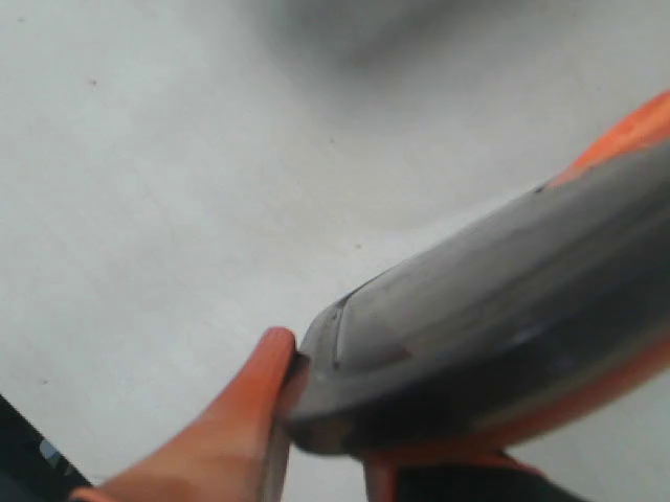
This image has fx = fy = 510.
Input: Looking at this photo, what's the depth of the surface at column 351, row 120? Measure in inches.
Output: About 8.8 inches from the camera.
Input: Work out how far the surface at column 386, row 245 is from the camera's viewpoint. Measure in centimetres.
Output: Its depth is about 23.7 centimetres.
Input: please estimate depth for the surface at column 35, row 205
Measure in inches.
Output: Estimated at 10.0 inches.
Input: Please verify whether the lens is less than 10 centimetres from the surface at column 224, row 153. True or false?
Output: false
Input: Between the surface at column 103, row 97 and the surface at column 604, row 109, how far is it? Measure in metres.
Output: Around 0.215 metres.
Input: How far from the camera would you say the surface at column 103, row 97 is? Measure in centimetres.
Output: Its depth is about 23.6 centimetres.
